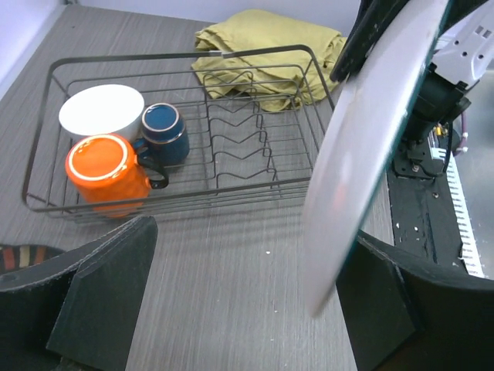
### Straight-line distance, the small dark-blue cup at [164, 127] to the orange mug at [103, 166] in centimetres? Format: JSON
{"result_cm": 9.2}

